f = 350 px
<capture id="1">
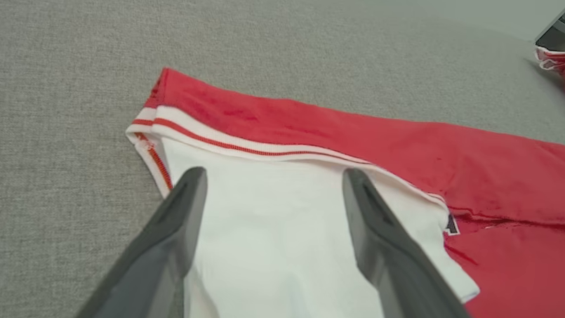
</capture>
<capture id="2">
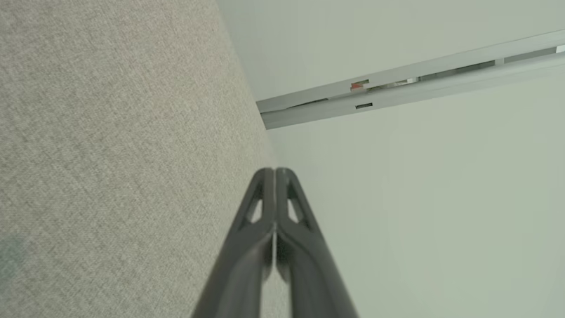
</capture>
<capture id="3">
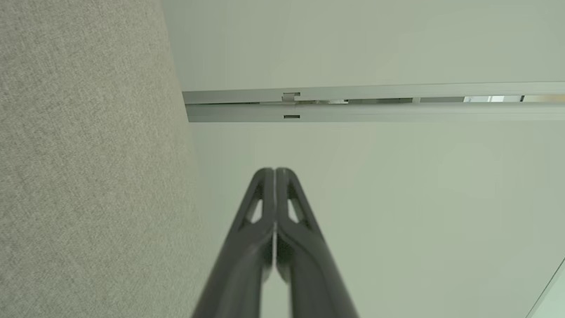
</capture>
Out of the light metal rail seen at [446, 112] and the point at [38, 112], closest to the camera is the point at [38, 112].
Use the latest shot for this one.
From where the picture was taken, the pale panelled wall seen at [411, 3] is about 61.5 centimetres away.
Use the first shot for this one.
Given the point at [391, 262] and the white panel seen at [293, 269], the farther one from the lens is the white panel seen at [293, 269].
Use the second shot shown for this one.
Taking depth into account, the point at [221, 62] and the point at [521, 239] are 82.1 centimetres apart.
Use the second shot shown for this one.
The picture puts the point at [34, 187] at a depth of 13.7 centimetres.
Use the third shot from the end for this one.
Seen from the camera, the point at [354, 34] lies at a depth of 34.2 centimetres.
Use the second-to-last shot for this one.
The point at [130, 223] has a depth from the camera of 18.2 centimetres.
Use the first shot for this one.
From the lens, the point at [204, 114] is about 18.4 centimetres away.
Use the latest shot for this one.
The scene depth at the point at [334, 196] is 83.2 centimetres.
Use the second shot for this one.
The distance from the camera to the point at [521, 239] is 80.6 centimetres.
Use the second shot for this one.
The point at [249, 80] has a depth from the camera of 70.1 centimetres.
